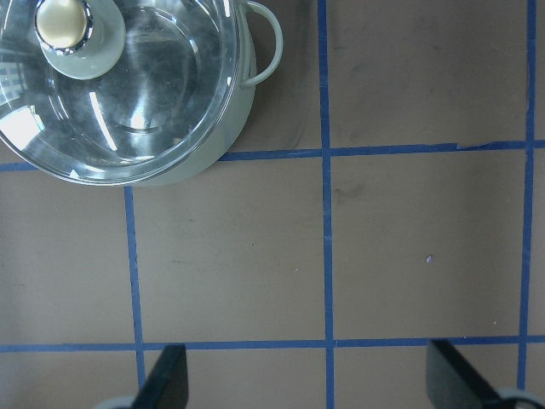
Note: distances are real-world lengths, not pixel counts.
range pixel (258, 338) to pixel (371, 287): 15.6 centimeters.
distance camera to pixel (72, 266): 49.8 centimeters.
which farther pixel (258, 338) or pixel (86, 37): Pixel (258, 338).
